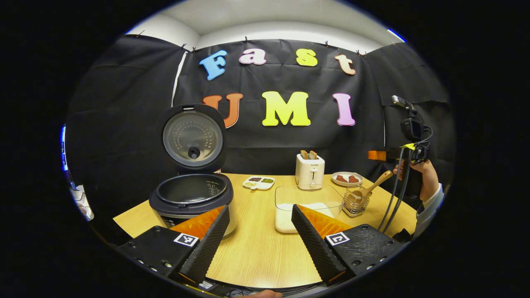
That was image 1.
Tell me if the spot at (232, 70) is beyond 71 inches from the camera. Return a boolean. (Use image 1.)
false
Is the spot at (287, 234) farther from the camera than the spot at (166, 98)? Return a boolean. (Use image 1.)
false
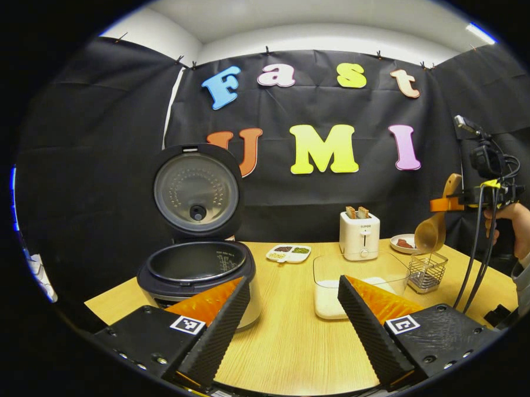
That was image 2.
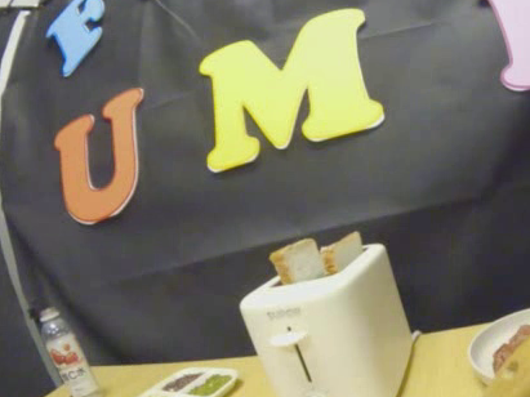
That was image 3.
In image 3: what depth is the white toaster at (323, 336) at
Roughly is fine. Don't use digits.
fourteen inches
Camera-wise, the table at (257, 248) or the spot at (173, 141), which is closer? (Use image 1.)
the table at (257, 248)
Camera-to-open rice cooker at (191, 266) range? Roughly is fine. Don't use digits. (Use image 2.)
sixteen inches
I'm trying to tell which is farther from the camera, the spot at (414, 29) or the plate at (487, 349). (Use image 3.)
the spot at (414, 29)
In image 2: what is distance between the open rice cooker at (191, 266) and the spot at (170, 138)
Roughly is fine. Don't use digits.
thirty-seven inches
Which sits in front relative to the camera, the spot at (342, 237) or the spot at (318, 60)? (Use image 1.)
the spot at (342, 237)
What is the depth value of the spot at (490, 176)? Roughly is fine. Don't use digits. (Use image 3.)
twenty-three inches
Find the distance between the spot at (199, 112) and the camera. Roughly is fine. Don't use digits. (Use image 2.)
thirty-nine inches
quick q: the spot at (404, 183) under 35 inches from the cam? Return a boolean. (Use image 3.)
true
